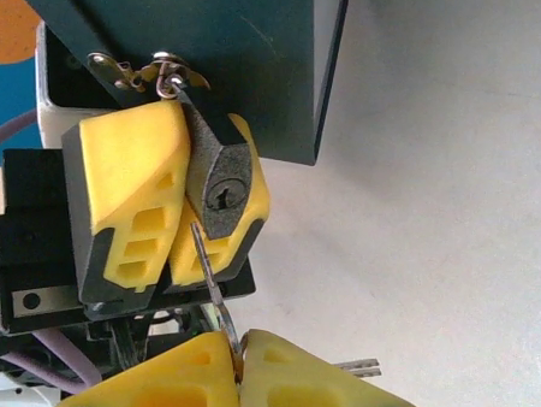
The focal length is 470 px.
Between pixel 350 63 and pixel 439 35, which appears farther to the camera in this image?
pixel 350 63

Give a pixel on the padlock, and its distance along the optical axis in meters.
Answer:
(220, 172), 0.117 meters

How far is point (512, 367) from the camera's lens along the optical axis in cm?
16.7

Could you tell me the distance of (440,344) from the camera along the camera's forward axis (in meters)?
0.197

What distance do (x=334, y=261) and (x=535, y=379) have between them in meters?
0.123

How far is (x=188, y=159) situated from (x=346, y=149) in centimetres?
15.0

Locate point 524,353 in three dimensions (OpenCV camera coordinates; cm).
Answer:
(8.3, 4.9, 16.3)

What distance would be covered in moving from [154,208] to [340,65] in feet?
0.555

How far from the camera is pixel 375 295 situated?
235 millimetres

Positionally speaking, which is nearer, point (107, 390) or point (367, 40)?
point (107, 390)

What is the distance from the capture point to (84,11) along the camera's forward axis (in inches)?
4.25

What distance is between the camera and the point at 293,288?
0.318 meters

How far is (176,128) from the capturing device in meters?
0.119

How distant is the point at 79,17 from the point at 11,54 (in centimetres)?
59.9

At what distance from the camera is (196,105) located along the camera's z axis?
0.117m

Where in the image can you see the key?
(213, 287)

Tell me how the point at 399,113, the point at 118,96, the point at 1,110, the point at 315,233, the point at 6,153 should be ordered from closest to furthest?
the point at 118,96 → the point at 6,153 → the point at 399,113 → the point at 315,233 → the point at 1,110

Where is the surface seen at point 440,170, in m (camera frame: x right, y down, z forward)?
(0.068, -0.013, 0.195)

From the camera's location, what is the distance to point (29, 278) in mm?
161

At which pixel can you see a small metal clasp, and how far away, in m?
(119,68), 0.126 m
